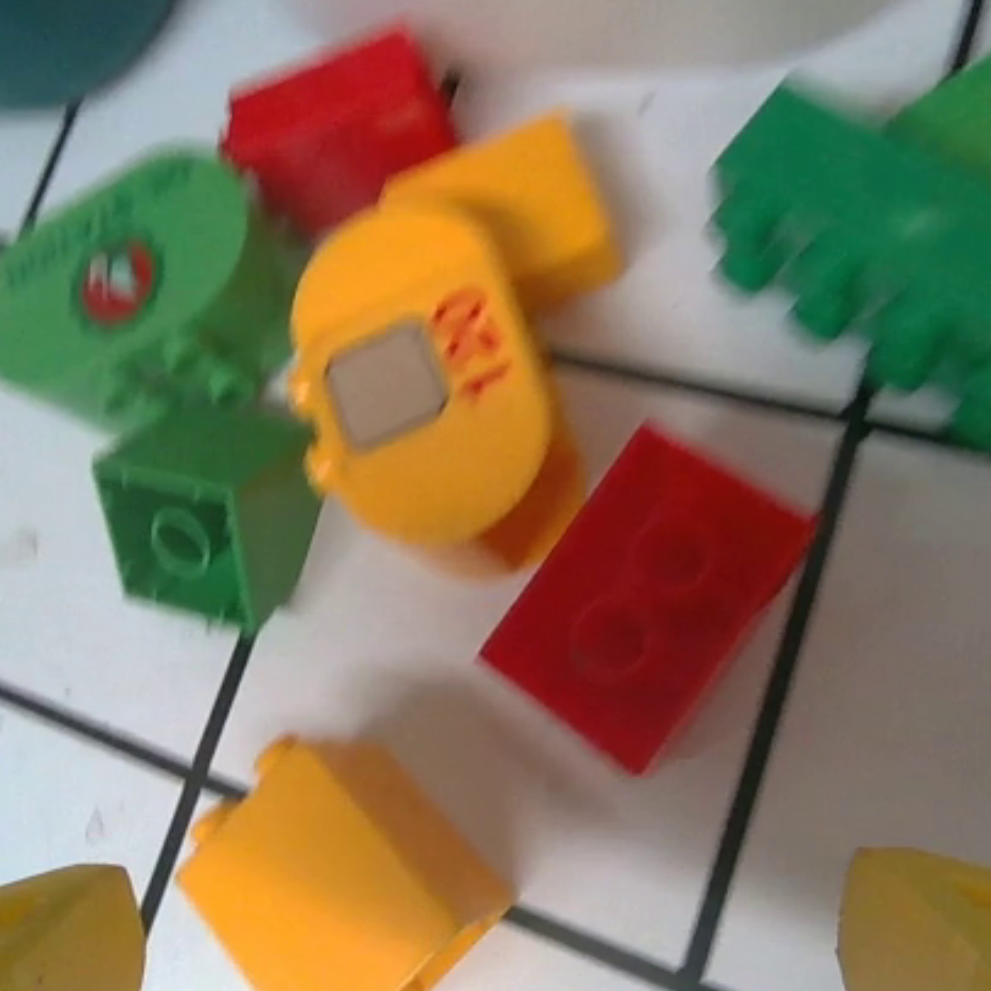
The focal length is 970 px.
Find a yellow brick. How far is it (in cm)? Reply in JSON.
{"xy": [342, 892], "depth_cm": 14.4}
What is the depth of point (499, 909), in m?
0.157
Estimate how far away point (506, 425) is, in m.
0.153
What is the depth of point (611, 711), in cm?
14.7
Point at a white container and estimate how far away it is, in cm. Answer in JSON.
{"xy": [494, 13], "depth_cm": 17.7}
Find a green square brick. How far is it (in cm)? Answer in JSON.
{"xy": [211, 506], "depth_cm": 18.0}
